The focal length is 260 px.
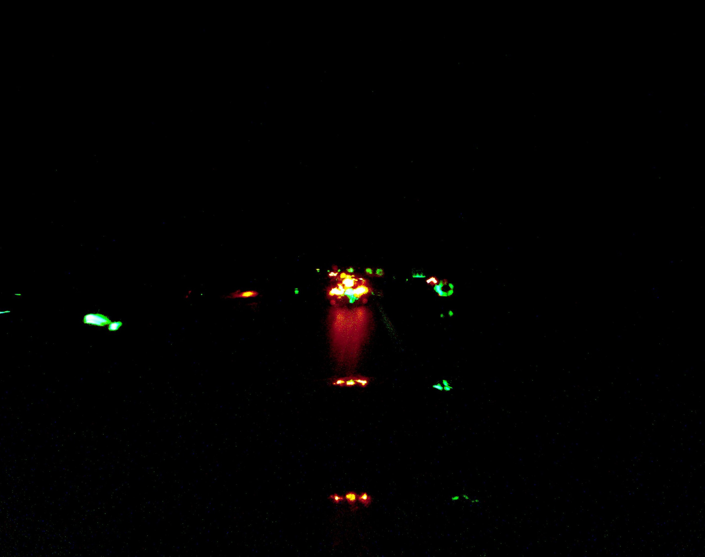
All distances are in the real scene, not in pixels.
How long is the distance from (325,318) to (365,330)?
3100 mm

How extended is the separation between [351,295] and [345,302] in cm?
50

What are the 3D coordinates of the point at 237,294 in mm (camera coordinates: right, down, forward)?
(-4041, 580, 8874)

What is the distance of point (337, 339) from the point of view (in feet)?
22.3

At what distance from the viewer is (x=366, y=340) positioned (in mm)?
6826

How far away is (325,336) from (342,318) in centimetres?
340

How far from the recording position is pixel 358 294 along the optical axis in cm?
1447

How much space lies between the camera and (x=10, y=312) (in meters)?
3.21

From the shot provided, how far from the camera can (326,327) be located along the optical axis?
839 cm

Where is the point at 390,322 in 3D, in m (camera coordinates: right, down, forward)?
(1.11, 1.52, 8.83)

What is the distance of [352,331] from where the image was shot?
24.7 ft

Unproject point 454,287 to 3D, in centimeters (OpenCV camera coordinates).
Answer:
(667, 75, 1822)

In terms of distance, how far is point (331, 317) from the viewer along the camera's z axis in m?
10.7

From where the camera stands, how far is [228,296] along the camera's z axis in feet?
27.5

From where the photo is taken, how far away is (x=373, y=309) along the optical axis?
516 inches
